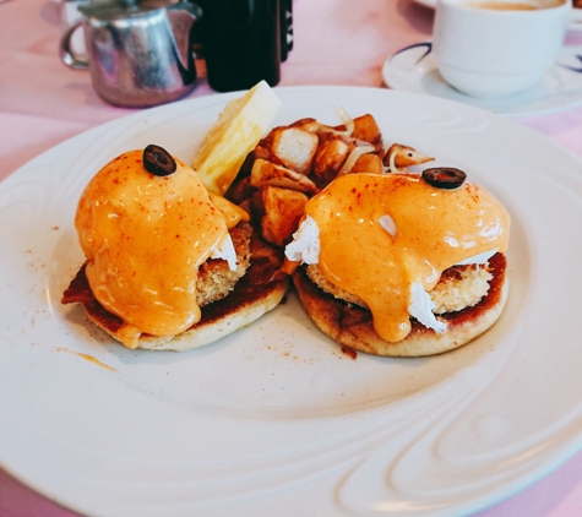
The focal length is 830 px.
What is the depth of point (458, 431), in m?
0.316
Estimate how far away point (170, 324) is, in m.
0.368
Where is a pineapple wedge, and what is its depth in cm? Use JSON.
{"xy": [235, 136], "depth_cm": 44.0}
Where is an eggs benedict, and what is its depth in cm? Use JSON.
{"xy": [168, 256], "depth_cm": 36.7}
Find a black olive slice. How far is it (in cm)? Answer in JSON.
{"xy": [444, 177], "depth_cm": 36.4}
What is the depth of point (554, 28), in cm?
48.5
